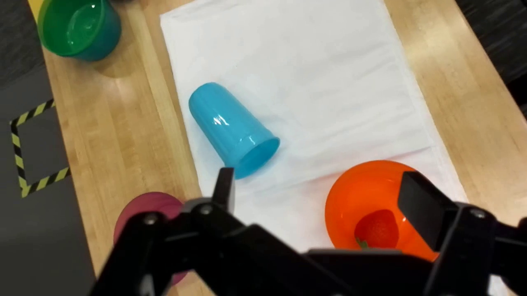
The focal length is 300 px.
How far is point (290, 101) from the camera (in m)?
0.41
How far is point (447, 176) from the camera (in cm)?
34.9
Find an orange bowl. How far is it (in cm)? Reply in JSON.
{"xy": [364, 191], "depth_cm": 34.5}
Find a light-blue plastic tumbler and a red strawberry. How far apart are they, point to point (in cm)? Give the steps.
Light-blue plastic tumbler: pixel (230, 127), depth ~ 35.7 cm
Red strawberry: pixel (376, 230), depth ~ 33.9 cm
Difference in the image plane ~ 20.3 cm
Depth difference = 35.7 - 33.9 = 1.8 cm
Total distance = sqrt(difference in the image plane**2 + depth difference**2) = sqrt(20.3**2 + 1.8**2) = 20.4 cm
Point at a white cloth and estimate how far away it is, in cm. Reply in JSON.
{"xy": [313, 61], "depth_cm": 40.8}
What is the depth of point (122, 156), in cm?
47.9
